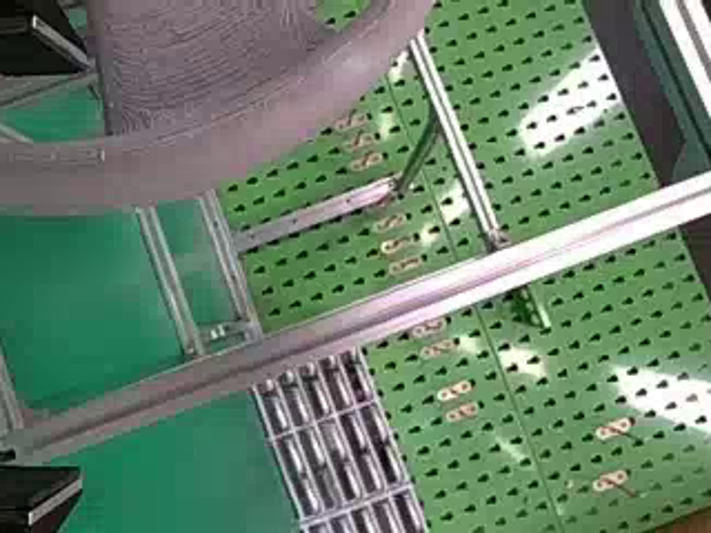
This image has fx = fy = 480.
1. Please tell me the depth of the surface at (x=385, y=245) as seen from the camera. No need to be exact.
109 centimeters, roughly.
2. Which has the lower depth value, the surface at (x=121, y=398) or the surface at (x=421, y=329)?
The closer one is the surface at (x=121, y=398).
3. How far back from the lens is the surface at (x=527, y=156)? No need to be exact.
113 centimeters, roughly.
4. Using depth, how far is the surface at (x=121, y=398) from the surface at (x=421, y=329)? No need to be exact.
~89 centimeters
